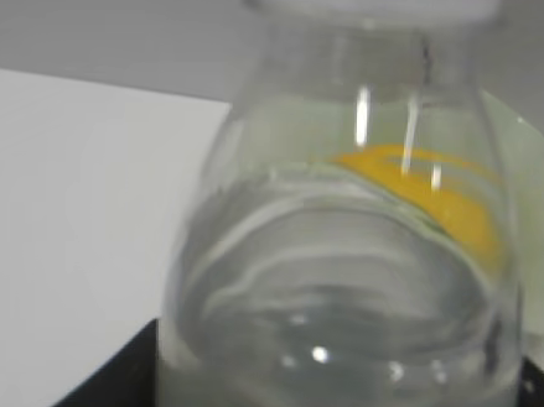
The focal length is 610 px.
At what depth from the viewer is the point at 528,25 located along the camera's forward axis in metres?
0.347

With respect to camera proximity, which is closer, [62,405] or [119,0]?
[62,405]

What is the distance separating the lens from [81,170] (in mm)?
386

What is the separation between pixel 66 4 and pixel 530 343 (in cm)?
34.9

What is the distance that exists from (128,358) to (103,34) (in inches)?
14.06

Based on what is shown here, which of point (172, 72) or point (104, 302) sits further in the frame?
point (172, 72)

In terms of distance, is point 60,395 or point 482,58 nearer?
point 60,395

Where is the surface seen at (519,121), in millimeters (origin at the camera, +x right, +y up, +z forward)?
(153, 51, 370)

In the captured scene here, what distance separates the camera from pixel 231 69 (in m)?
0.425

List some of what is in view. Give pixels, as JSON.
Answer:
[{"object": "bottle", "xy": [341, 297]}]

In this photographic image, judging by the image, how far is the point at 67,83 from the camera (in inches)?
17.21

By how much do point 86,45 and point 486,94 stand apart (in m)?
0.271

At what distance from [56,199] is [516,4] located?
287 mm

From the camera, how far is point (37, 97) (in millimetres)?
427

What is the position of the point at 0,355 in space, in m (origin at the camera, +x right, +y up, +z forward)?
(-0.130, -0.073, 0.304)

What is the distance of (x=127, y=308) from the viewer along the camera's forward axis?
32.5 cm

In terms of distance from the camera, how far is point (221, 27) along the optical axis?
40.0cm

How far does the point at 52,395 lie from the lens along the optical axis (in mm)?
292
